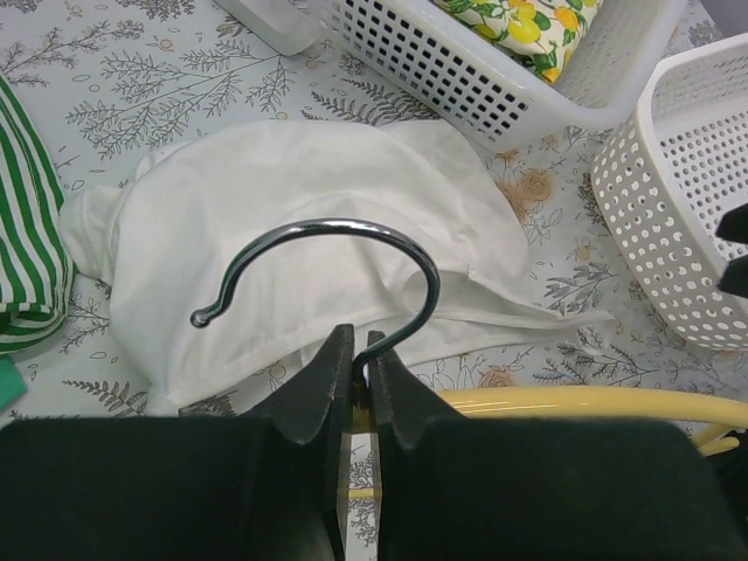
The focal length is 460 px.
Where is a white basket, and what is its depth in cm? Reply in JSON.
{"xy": [692, 117], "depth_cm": 43.6}
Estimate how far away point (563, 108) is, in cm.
26.5
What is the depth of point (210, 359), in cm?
25.4
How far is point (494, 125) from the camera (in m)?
0.33
